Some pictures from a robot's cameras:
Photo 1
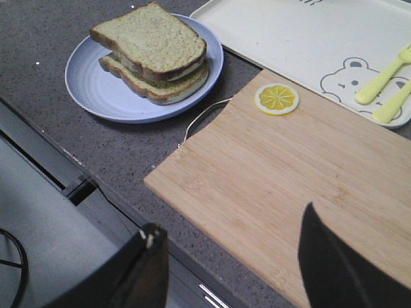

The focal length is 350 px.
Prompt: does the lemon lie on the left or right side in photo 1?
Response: right

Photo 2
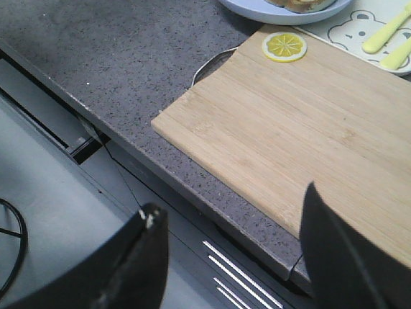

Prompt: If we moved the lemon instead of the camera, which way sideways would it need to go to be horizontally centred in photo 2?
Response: left

